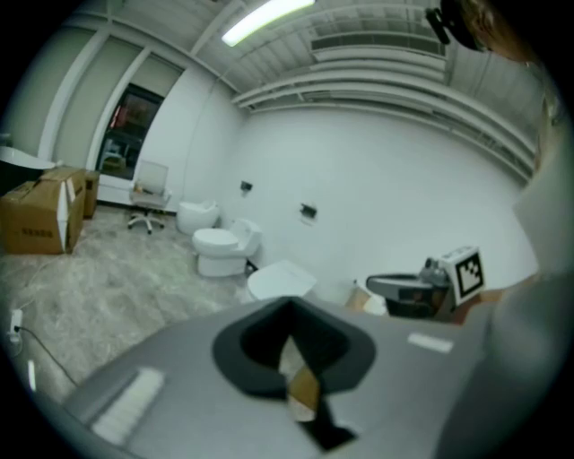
> distance from camera to point x=389, y=209 in cm?
104 cm.
> How far does point x=303, y=131 sit from point x=389, y=209 in cm?
144 cm.
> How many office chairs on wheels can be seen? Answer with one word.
One
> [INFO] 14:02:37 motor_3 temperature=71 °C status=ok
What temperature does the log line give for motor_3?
The log gives a temperature of 71 °C for motor_3.
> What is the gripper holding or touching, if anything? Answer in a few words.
Nothing clearly visible
> From where this photo was taken, how far away is the toilet @ x=280, y=281 in cm?
97 cm.
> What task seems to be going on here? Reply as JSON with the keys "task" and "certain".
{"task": "possibly a robot cleaning task in a room with bathroom fixtures", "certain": false}
